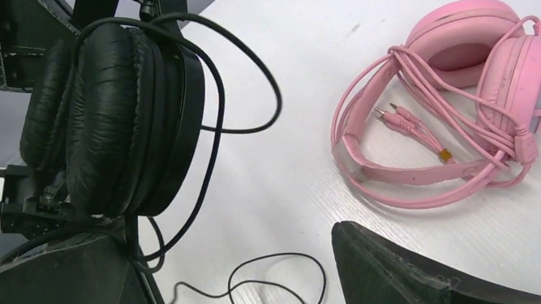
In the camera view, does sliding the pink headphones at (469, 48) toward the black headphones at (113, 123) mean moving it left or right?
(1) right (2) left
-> 2
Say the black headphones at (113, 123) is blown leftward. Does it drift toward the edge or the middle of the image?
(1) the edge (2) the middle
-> 1
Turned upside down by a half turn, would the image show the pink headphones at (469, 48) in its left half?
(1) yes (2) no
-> 1
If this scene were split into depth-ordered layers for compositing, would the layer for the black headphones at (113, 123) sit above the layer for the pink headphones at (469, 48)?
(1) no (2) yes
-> 2
